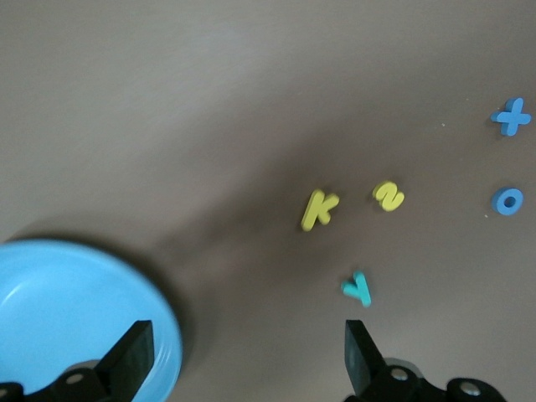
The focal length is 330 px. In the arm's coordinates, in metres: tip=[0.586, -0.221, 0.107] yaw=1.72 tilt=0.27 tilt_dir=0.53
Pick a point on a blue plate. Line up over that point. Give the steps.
Blue plate: at (71, 297)
Where the gripper would land: (244, 232)
Gap right in the image ≈ -0.147 m
Gap up in the image ≈ -0.048 m
Image right, in the arm's axes = (cos(yaw), sin(yaw)) = (cos(1.72), sin(1.72)) = (-0.149, 0.989)
Image up, in the arm's axes = (-sin(yaw), cos(yaw)) = (-0.989, -0.149)
Move = gap right * image right + gap up * image up = -0.147 * (-0.149, 0.989) + (-0.048) * (-0.989, -0.149) = (0.069, -0.138) m
Target = tip + move = (0.586, -0.221) + (0.069, -0.138) = (0.655, -0.359) m
Distance to move = sqrt(0.069^2 + (-0.138)^2) = 0.154 m
Lined up before moving (within 0.02 m)? 0.154 >= 0.02, so no
